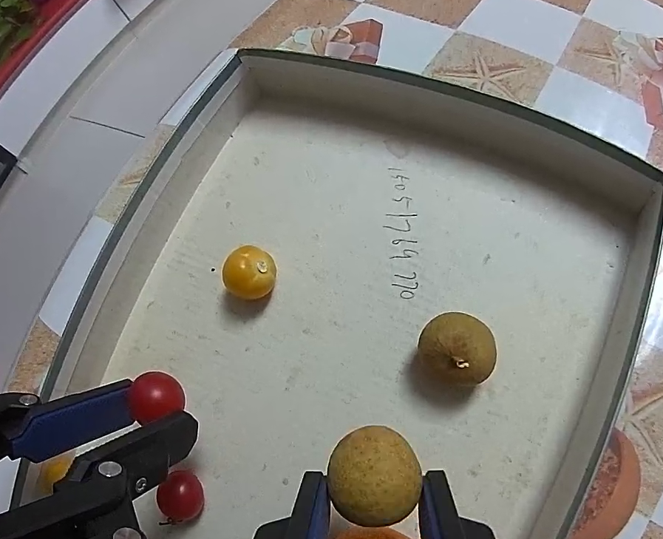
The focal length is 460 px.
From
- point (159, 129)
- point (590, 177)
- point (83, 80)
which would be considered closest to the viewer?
point (590, 177)

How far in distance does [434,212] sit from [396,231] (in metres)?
0.019

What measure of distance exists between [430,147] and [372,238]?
55 millimetres

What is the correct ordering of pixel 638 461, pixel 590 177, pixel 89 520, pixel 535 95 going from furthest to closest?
1. pixel 535 95
2. pixel 590 177
3. pixel 638 461
4. pixel 89 520

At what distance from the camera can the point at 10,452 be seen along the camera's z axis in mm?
113

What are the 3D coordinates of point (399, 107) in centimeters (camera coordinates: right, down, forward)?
(3.1, -7.9, 20.8)

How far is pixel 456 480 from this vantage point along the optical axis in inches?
6.02

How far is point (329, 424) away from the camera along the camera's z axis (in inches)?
6.71

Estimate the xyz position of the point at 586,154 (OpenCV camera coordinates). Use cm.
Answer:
(10.6, -5.5, 16.9)

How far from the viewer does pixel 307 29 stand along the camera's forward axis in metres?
0.266

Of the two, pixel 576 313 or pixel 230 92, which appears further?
pixel 230 92

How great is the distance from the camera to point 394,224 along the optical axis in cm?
19.6

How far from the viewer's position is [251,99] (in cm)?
24.3

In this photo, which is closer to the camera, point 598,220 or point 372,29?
point 598,220

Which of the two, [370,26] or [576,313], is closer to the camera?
[576,313]

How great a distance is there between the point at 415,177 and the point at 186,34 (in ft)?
4.523

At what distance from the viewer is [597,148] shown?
0.164 m

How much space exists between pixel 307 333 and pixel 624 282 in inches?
5.40

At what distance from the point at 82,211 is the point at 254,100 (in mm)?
1040

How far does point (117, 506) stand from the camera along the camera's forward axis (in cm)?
9.7

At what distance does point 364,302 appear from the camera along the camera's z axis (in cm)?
18.6

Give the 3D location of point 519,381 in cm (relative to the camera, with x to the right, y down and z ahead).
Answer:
(7.3, 4.1, 16.2)

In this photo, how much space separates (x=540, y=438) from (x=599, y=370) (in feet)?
0.121
